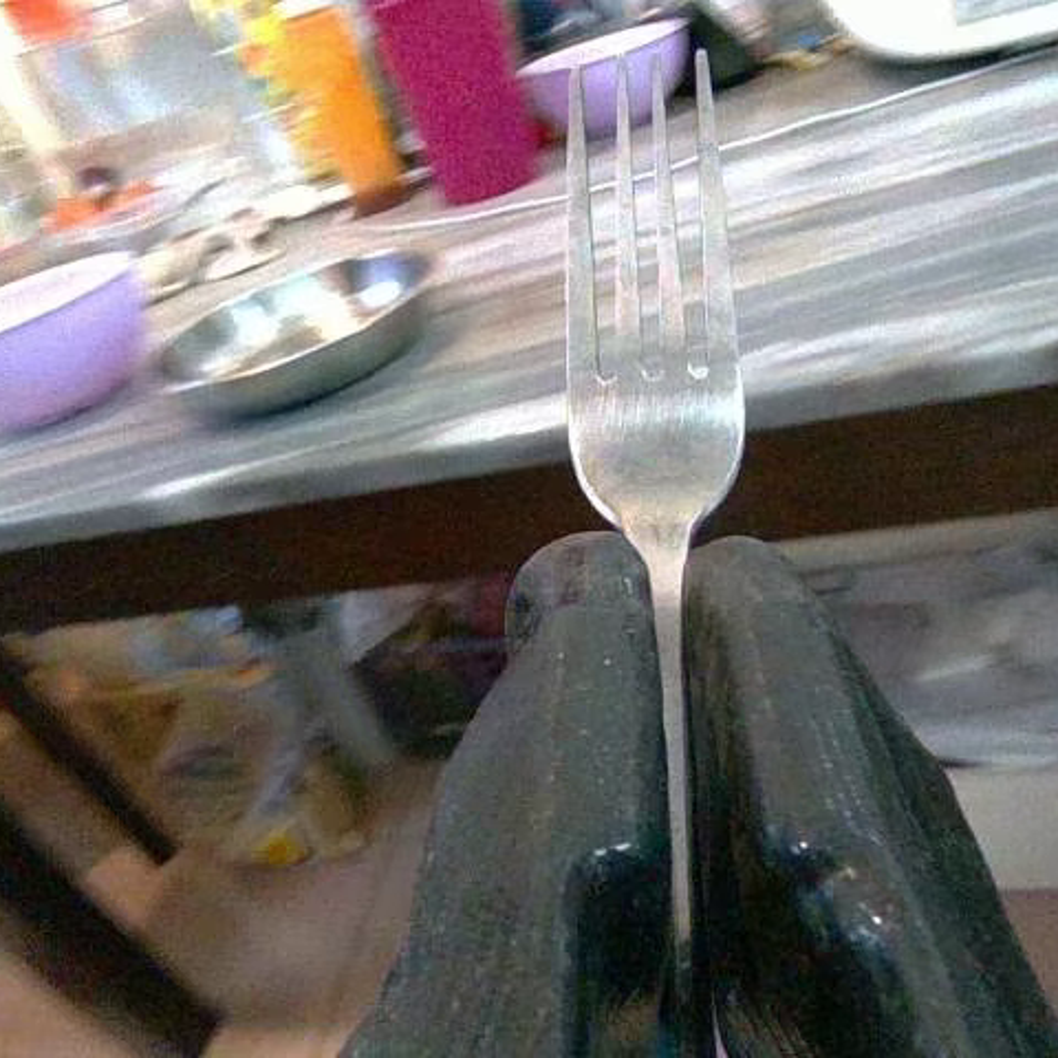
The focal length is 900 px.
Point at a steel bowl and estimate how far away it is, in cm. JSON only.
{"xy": [241, 351], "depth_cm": 50.2}
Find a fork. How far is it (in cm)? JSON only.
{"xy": [653, 406], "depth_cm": 11.8}
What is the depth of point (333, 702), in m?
1.083
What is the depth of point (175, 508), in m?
0.401
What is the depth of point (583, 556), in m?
0.093
